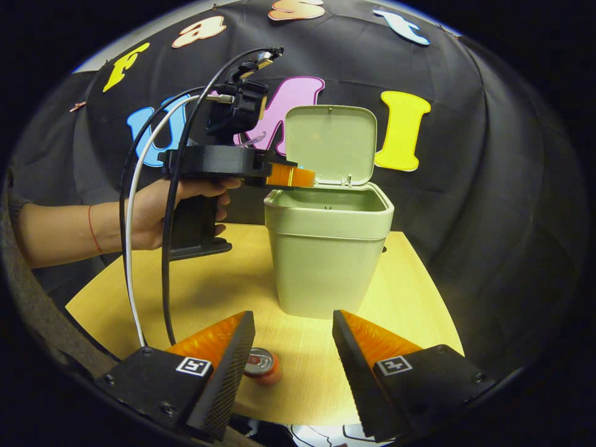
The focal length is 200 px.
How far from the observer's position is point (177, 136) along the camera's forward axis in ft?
1.77

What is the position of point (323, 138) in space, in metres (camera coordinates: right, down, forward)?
(0.055, -0.202, 0.383)

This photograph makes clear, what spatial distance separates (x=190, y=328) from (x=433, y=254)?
949 millimetres

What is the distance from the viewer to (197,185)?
0.16m

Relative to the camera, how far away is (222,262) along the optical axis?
55.2 cm

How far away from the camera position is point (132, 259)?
530 millimetres

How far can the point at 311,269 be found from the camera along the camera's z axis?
0.30 m

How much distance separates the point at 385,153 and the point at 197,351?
0.65 meters

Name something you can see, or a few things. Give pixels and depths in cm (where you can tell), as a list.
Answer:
- small red pop can (260,365)
- light wooden tabletop (416,292): 41.1 cm

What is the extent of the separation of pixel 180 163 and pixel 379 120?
569mm

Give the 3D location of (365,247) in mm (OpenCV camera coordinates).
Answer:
(96, 38, 268)

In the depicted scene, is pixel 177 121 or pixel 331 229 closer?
pixel 331 229

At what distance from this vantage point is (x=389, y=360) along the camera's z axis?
0.218ft

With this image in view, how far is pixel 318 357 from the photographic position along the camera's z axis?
0.900 ft

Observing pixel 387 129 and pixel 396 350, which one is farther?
pixel 387 129

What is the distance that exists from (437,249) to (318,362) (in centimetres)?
75.9

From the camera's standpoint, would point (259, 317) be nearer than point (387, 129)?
Yes

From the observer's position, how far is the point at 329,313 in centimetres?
35.1
